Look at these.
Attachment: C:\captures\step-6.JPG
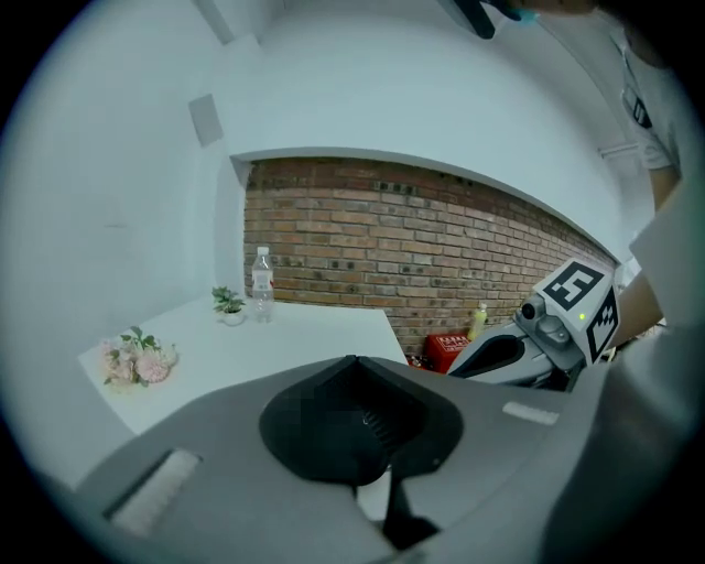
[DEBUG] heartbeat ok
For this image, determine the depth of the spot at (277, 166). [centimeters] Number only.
70.8

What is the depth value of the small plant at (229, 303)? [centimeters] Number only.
42.3

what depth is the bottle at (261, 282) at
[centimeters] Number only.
43.6

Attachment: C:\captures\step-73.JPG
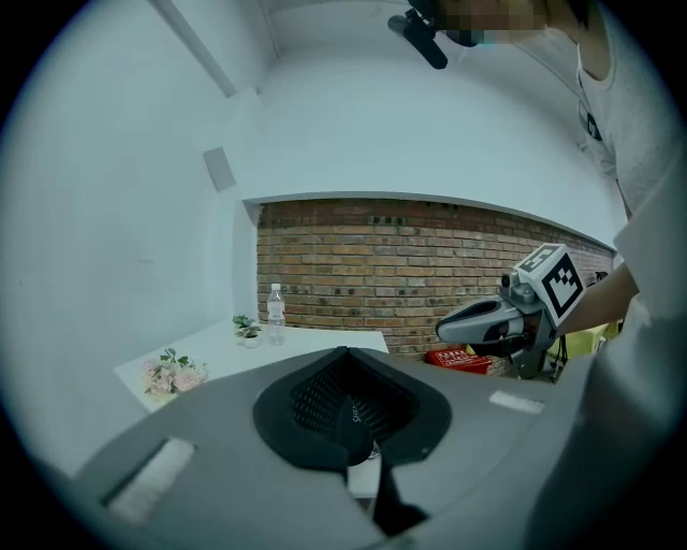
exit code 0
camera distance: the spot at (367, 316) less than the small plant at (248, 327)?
No

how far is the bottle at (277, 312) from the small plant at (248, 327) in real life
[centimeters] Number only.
14.1

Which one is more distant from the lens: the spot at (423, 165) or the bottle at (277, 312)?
spot at (423, 165)

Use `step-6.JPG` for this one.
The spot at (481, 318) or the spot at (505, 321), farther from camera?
spot at (505, 321)

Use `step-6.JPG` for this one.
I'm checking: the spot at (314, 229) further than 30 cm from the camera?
Yes

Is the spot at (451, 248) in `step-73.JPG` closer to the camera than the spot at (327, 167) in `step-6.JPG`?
No

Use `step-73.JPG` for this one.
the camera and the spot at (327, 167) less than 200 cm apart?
Yes

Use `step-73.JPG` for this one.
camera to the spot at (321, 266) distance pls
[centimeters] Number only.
89.7

